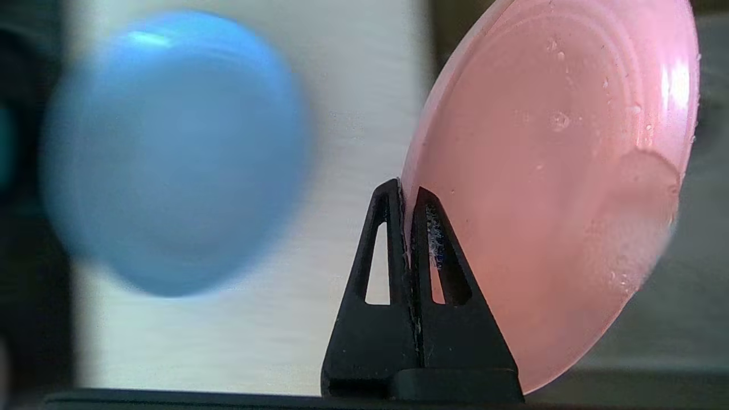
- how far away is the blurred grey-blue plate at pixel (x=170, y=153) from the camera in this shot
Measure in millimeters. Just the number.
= 284
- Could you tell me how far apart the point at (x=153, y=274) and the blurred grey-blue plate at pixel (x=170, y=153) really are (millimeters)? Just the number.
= 94
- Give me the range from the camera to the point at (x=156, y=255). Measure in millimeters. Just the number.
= 281
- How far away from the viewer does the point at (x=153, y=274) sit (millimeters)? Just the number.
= 281
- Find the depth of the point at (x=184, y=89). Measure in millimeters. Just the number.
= 289
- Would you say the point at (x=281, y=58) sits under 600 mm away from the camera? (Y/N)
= Y
